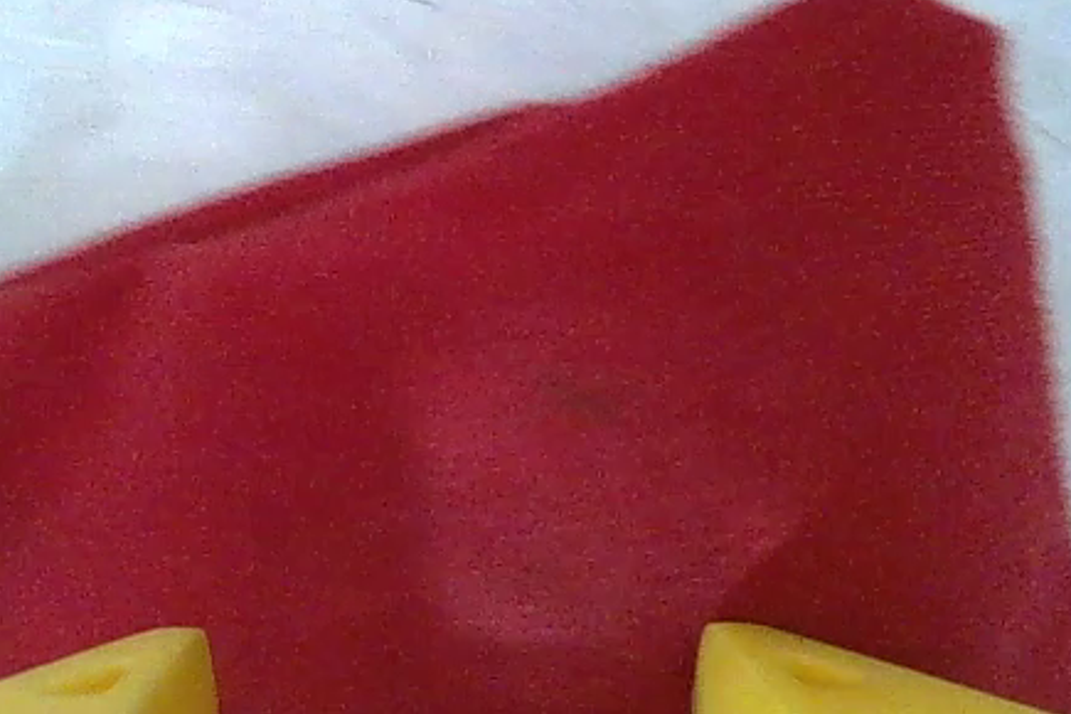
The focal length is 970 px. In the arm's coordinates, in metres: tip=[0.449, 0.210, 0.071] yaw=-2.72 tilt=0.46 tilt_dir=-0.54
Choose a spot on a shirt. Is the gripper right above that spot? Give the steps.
Shirt: at (597, 385)
Where the gripper would land: (517, 569)
Error right in the picture ~ 0.009 m
Error up in the picture ~ 0.023 m
Picture right, in the arm's axes = (cos(yaw), sin(yaw)) = (cos(-2.72), sin(-2.72)) = (-0.912, -0.409)
Picture up, in the arm's axes = (-sin(yaw), cos(yaw)) = (0.409, -0.912)
Move = error right * picture right + error up * picture up = 0.009 * (-0.912, -0.409) + 0.023 * (0.409, -0.912) = (0.001, -0.025) m
Target = tip + move = (0.449, 0.210) + (0.001, -0.025) = (0.450, 0.185) m
Length of the move = sqrt(0.001**2 + (-0.025)**2) = 0.025 m
Lined up (within 0.02 m)? 0.025 >= 0.02, so no
